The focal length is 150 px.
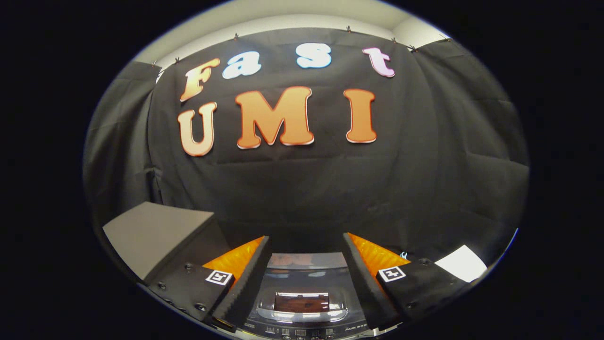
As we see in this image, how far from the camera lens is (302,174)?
2.404ft

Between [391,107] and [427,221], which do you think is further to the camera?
[427,221]

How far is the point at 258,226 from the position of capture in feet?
2.611

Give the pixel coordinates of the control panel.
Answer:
[302, 332]

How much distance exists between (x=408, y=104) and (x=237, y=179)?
42.60 inches

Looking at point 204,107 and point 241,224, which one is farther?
point 241,224

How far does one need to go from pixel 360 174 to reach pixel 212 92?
3.186ft

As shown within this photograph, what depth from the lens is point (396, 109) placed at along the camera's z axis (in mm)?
665

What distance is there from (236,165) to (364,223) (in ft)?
2.662

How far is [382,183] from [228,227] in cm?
96.5

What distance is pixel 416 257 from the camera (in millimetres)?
837

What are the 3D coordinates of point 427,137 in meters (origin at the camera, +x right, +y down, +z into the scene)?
(0.750, -0.247, 0.686)

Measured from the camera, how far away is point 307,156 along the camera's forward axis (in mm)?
715

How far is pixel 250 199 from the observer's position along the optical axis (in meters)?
0.755

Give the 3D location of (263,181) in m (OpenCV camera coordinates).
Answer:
(-0.213, 0.052, 0.736)

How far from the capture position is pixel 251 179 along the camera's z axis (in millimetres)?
732

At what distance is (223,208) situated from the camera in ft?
2.526
